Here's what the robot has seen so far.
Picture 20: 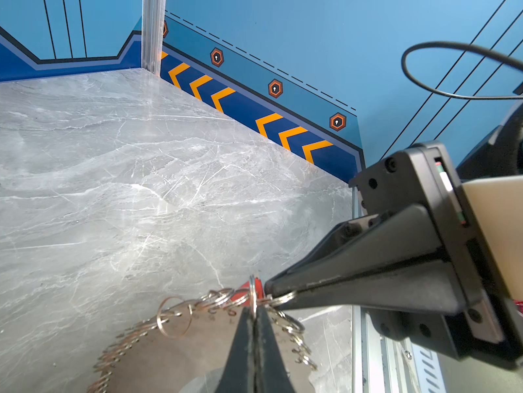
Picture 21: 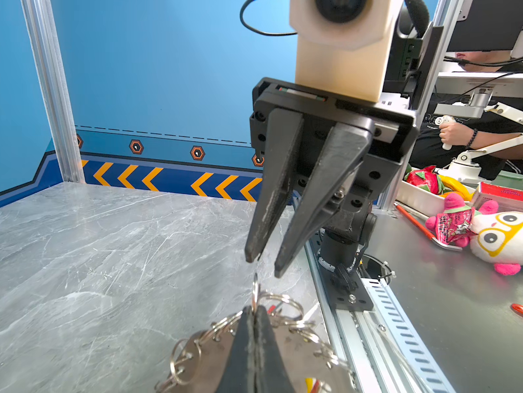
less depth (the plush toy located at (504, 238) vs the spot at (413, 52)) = The spot at (413, 52)
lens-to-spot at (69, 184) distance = 637 mm
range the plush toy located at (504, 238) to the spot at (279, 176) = 620 mm
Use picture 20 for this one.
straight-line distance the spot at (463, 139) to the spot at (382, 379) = 542 mm
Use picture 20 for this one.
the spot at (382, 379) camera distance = 279 mm
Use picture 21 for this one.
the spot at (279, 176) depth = 118 mm
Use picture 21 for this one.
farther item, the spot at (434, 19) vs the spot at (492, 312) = The spot at (434, 19)
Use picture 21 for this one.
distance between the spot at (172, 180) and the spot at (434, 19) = 826 mm
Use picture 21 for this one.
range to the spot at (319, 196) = 112 mm
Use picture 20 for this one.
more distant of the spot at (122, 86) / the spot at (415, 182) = The spot at (122, 86)
